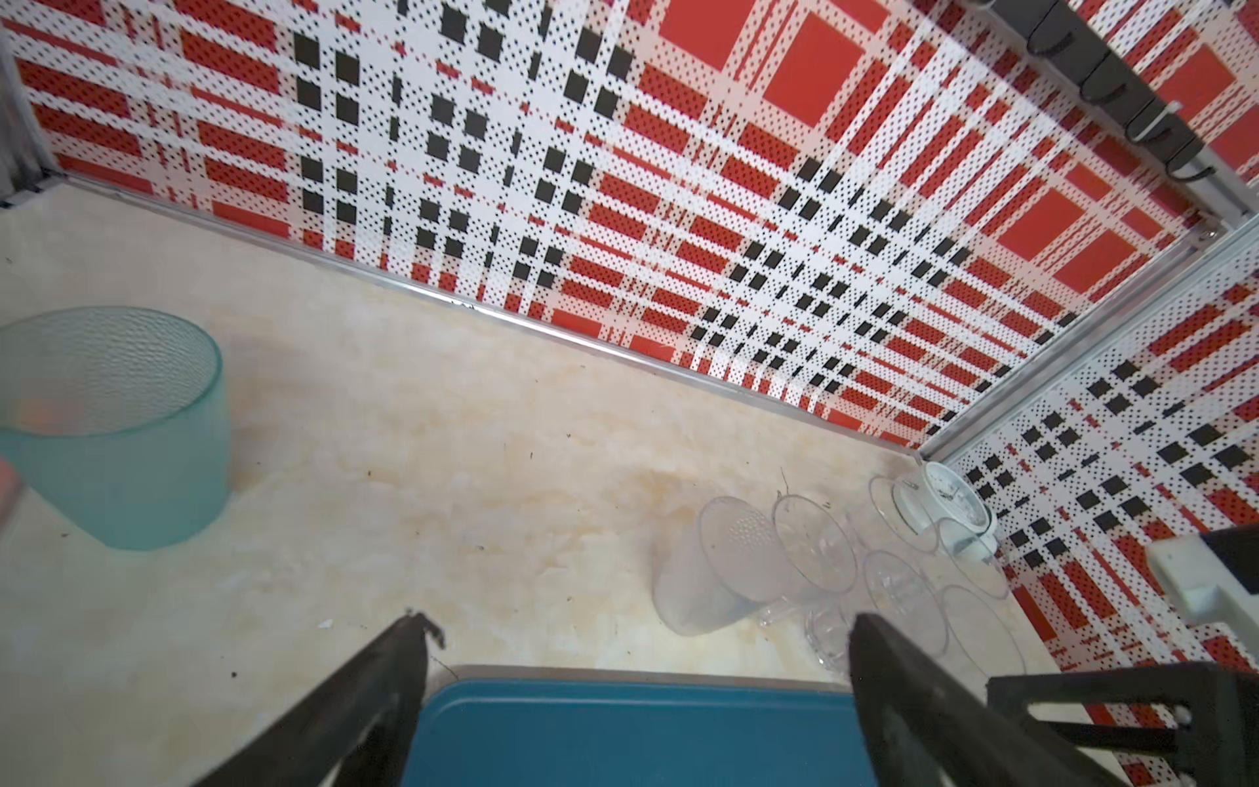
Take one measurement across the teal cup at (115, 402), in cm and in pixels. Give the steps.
Real span ≈ 12.2 cm
Endpoints: (115, 307), (115, 547)
Span in the image = 547 - 307 = 240 px
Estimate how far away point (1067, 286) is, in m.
0.604
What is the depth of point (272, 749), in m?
0.061
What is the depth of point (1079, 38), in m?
0.375
